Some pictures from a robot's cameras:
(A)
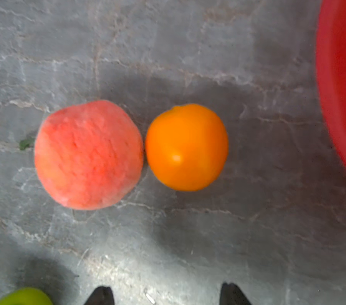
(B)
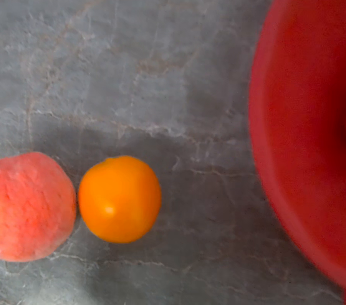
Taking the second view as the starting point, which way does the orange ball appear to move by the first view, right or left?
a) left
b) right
b
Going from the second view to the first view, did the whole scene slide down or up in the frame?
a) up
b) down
a
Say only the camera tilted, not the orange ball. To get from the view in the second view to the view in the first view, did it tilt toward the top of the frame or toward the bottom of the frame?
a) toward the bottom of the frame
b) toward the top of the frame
a
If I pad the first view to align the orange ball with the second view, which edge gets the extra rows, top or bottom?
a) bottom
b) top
b
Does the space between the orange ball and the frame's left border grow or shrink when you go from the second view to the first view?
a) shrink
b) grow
b
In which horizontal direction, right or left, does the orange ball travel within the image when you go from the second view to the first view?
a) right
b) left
a
